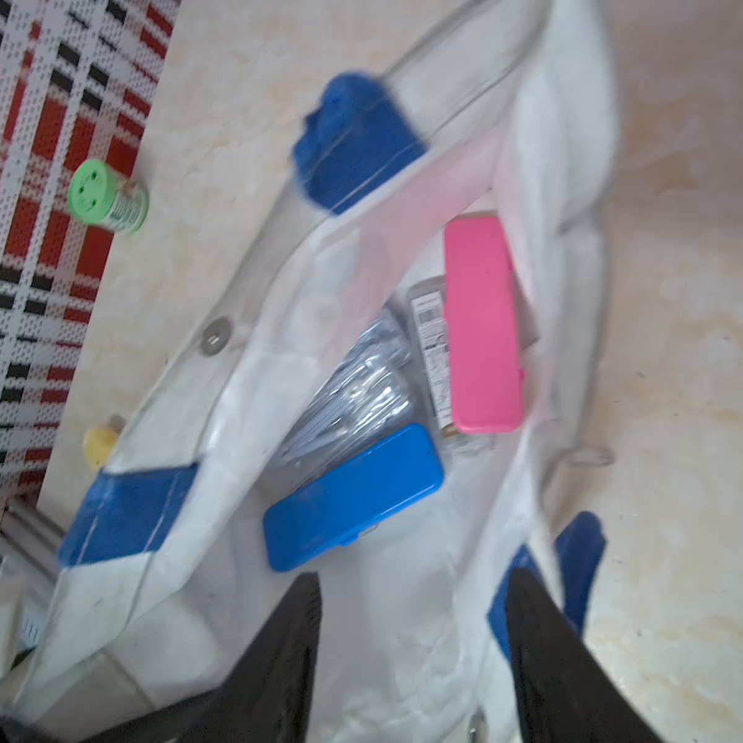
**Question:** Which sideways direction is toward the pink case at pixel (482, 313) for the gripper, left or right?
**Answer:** Right

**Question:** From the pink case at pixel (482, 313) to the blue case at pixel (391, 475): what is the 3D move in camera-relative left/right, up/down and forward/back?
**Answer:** Left by 6.7cm, then down by 11.1cm, then back by 0.1cm

